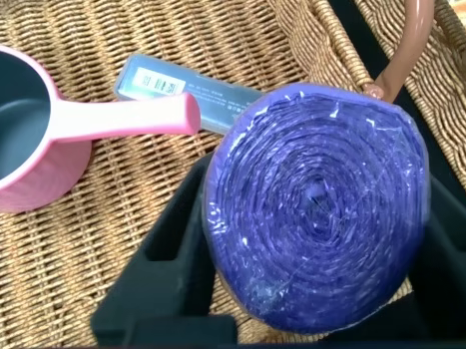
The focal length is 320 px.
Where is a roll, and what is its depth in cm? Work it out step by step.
Pixel: (317, 183)
Edges: (205, 185), (422, 235)
Size in the image = sqrt((422 - 205)^2 + (235 - 185)^2) = 223 px
Physical size: about 5.7 cm
Depth = focal length * physical size / size in the image = 320 * 5.7 / 223 = 8.2 cm
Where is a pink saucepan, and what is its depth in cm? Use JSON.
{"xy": [29, 131], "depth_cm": 20.8}
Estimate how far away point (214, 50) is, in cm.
24.7
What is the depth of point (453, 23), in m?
0.188
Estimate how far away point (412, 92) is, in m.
0.244
